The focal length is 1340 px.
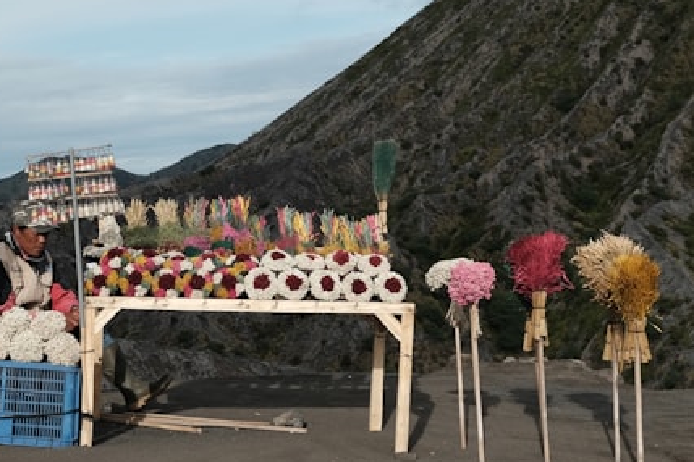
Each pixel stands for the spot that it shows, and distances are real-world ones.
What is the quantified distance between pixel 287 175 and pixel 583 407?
2408 centimetres

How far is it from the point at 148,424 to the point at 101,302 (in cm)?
219

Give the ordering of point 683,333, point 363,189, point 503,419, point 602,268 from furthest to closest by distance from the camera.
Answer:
point 363,189 > point 683,333 > point 503,419 > point 602,268

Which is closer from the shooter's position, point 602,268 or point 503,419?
point 602,268

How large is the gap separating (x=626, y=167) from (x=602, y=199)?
2102 mm

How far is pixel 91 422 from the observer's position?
47.4ft

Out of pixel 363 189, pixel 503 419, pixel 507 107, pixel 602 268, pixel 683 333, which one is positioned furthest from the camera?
pixel 507 107

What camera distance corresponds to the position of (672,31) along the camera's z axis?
5807 centimetres

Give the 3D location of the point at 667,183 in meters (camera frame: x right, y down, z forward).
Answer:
(11.12, -1.70, 48.49)

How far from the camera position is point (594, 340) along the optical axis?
1539 inches

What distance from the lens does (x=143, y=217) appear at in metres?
15.6

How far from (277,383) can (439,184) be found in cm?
3528

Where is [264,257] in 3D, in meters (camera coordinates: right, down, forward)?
(-0.90, 0.29, 14.46)

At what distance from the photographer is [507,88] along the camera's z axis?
61.5 metres

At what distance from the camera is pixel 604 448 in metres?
15.4

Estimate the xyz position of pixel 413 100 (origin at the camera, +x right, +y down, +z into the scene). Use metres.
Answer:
(3.19, -6.39, 66.25)

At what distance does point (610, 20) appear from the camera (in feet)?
202

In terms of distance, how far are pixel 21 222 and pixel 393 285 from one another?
4164 millimetres

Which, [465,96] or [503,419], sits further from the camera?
[465,96]

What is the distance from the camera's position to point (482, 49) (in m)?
67.0

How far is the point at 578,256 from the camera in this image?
14.0 m

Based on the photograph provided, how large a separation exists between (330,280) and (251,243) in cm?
107

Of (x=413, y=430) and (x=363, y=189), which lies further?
(x=363, y=189)
